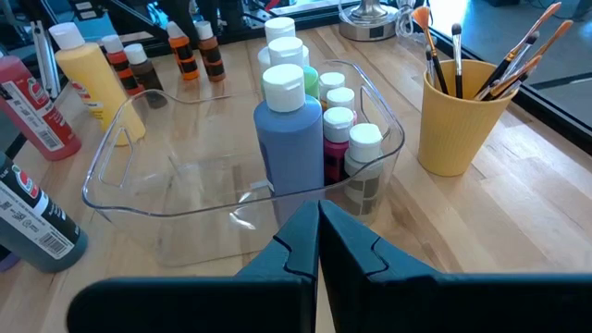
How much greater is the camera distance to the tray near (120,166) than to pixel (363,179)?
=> 16.8 cm.
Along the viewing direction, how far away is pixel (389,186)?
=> 33.6 cm.
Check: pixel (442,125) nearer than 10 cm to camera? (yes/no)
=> No.
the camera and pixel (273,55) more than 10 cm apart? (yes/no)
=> Yes.
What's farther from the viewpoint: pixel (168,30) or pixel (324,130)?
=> Pixel (168,30).
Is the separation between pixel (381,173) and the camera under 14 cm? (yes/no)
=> No.
